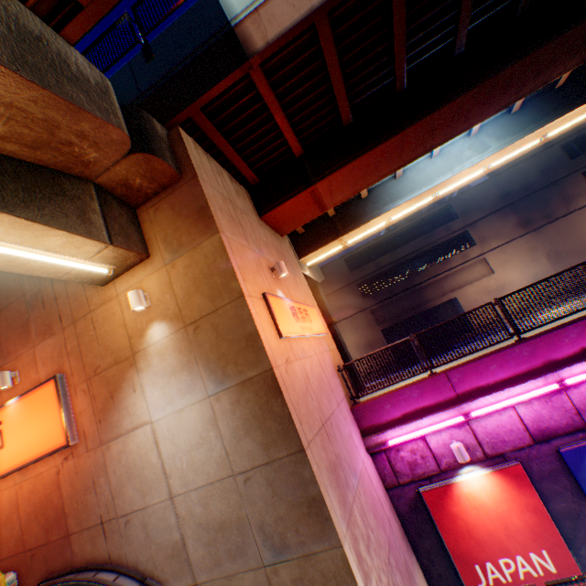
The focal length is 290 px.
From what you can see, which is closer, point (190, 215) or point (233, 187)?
point (190, 215)

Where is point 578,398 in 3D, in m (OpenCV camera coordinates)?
(7.03, 2.61, 7.23)

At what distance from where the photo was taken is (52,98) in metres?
4.12

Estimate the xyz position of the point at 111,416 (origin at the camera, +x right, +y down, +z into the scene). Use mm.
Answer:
(-4061, 2752, 6547)

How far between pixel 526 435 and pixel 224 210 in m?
9.48

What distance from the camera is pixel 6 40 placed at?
3742mm

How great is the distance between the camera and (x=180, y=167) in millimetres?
6754

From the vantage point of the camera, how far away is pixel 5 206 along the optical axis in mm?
4234

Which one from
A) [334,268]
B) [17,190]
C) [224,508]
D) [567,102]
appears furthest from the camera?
[334,268]

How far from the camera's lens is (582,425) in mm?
7141

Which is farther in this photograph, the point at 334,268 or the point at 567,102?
the point at 334,268

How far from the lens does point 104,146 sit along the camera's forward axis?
542 centimetres

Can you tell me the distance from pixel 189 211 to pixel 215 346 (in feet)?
9.95

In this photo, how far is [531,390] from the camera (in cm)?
741

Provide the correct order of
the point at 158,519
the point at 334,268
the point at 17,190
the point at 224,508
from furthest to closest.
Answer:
the point at 334,268, the point at 158,519, the point at 224,508, the point at 17,190

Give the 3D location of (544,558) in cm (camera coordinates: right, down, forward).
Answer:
(600, 633, 700)

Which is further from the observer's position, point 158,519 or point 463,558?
point 463,558

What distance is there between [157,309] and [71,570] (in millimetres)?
5731

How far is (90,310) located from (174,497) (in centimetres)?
465

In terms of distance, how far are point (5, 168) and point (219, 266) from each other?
358cm

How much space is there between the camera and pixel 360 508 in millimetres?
6062

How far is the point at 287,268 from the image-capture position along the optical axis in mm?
10258

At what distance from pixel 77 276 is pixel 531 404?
37.0 ft
